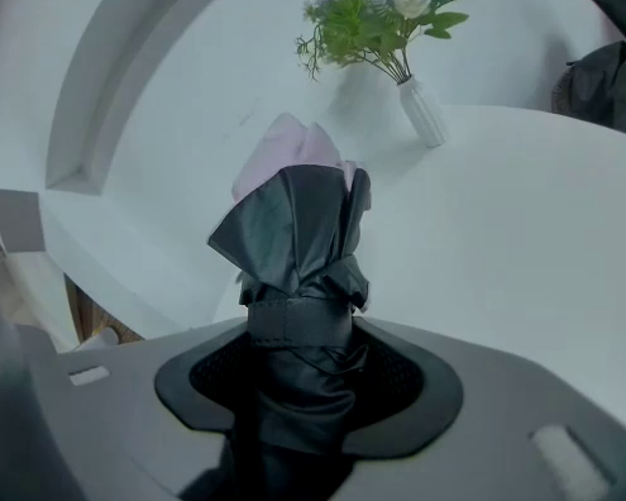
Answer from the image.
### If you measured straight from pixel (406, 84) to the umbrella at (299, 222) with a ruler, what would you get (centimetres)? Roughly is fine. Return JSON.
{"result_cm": 32}

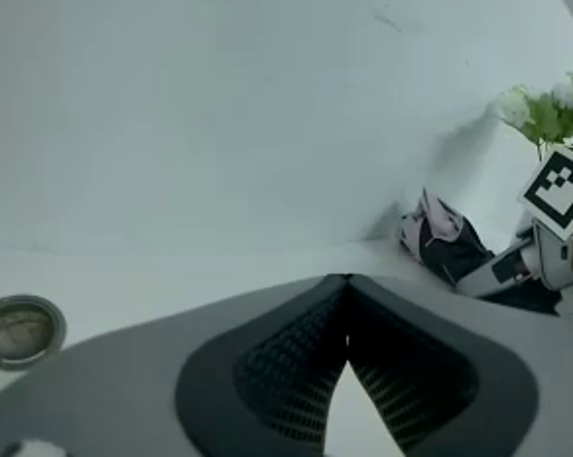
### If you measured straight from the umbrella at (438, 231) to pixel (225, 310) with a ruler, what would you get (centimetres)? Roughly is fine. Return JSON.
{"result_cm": 30}

